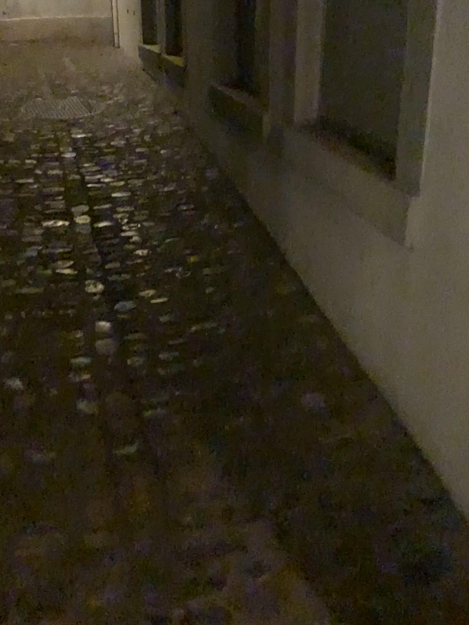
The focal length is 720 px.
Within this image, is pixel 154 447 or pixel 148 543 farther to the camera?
pixel 154 447

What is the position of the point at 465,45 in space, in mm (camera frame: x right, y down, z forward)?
(493, -569, 1517)

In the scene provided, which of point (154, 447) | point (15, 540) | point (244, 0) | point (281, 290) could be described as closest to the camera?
point (15, 540)

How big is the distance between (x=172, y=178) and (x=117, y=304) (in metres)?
1.49

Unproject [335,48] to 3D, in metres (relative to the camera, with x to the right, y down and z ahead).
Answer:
(0.36, -0.93, 2.51)

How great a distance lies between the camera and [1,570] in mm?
1619

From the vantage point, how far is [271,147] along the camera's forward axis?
3.16 m

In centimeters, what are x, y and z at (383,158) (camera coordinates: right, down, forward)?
(46, -47, 220)

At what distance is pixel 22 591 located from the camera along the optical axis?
1.57 metres

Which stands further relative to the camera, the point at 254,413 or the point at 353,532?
the point at 254,413

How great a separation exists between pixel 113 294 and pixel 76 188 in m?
1.29

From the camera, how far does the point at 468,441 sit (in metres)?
1.67

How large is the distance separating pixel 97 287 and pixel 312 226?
0.87m

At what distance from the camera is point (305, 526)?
1.75 metres

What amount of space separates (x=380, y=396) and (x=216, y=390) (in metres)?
0.49

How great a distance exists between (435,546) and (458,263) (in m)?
0.64

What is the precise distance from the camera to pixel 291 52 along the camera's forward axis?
9.35ft

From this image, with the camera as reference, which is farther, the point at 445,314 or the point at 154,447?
the point at 154,447

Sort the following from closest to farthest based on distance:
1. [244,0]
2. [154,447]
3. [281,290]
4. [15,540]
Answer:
[15,540] → [154,447] → [281,290] → [244,0]

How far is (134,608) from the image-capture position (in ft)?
5.10

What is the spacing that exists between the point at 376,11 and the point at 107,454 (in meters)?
1.52

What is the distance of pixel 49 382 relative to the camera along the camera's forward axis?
88.9 inches

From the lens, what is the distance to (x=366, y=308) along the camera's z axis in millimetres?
2237
